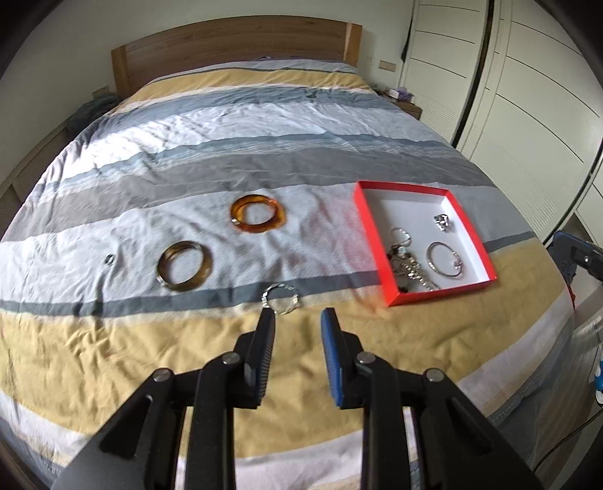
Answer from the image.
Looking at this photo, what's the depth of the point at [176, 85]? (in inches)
About 35.5 in.
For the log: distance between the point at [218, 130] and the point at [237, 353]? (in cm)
Looks like 65.2 cm.
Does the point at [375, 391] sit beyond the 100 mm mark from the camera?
no
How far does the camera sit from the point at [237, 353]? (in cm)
Looks like 8.4 cm.
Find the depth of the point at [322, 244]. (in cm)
32.3 cm or so.
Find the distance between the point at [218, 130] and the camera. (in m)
About 0.565 m from the camera.
